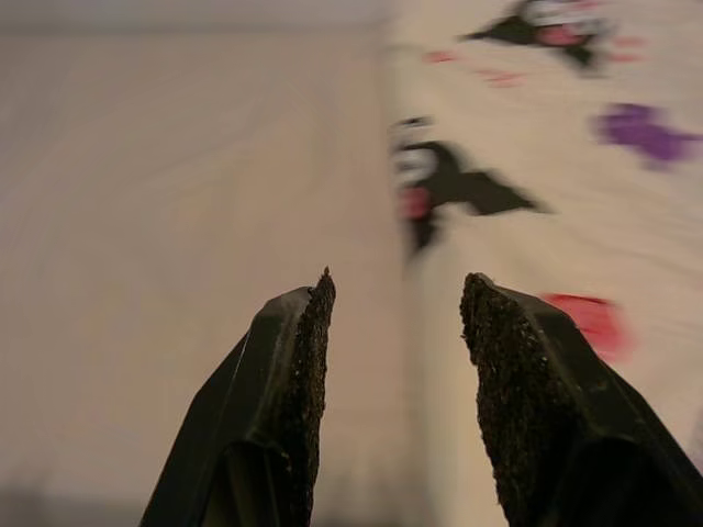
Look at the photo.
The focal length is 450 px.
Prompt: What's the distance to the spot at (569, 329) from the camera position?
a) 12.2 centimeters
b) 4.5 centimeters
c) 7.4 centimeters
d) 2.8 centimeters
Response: c

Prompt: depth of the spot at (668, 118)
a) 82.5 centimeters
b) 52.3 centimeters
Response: b

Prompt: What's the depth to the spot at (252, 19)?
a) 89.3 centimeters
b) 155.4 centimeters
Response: a

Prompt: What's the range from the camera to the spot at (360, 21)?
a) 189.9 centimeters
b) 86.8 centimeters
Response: b

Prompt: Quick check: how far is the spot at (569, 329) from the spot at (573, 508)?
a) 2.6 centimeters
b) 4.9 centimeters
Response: a

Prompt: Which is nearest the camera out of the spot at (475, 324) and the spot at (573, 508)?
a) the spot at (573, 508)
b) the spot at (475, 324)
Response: a

